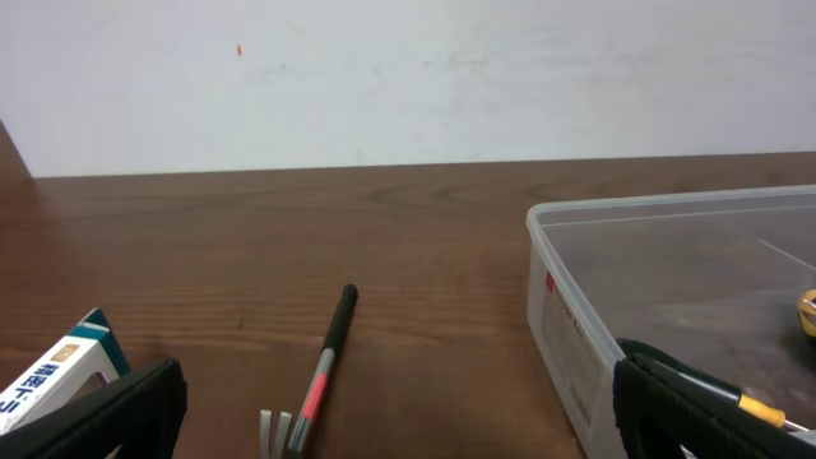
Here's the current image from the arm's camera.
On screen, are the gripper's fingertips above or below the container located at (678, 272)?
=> Below.
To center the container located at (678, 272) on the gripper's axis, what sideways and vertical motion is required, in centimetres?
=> 23.5 centimetres right, then 11.9 centimetres down.
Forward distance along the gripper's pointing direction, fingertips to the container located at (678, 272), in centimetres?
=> 23.7 centimetres.
